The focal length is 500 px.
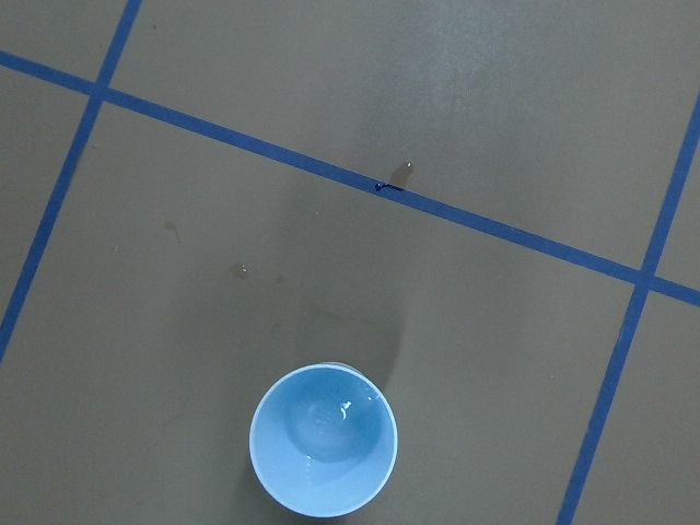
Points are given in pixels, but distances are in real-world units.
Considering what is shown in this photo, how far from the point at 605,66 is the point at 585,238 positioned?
121 millimetres

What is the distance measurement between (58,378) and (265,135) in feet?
0.72

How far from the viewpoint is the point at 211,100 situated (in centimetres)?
35.2

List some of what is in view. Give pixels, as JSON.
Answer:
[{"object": "water", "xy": [325, 426]}]

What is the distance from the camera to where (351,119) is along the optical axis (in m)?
0.35

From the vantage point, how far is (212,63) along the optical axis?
35.3 cm

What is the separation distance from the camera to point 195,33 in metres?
0.35

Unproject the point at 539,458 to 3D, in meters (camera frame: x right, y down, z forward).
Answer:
(0.126, 0.132, 0.336)

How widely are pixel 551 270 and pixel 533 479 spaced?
0.14 metres

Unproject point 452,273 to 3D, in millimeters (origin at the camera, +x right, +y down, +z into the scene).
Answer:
(69, 9, 343)

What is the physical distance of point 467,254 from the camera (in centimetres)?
34.3

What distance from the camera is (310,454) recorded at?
31.8 centimetres

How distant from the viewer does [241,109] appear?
35.1 centimetres

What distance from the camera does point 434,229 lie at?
0.34 m

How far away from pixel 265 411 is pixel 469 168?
206 millimetres
